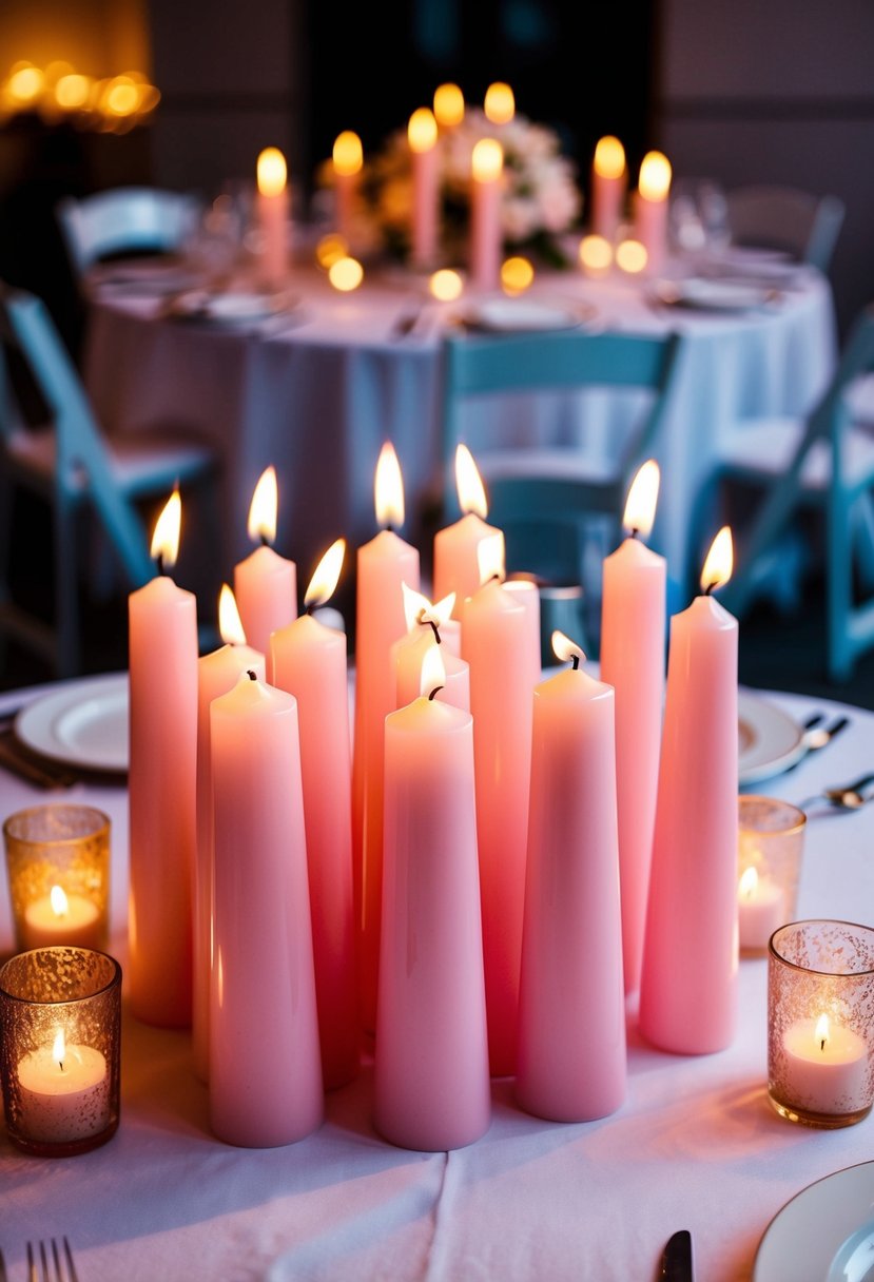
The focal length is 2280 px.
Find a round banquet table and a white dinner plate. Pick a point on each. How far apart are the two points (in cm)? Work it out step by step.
Round banquet table: pixel (393, 391), depth ≈ 412.2 cm
White dinner plate: pixel (527, 315), depth ≈ 429.4 cm
Gap across the image ≈ 29.6 cm
Depth gap = 429.4 − 412.2 = 17.2 cm
Distance = √(gap across the image² + depth gap²) = √(29.6² + 17.2²) = 34.2 cm
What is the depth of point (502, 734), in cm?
146.3
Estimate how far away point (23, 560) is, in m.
5.851
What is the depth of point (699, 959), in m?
1.491
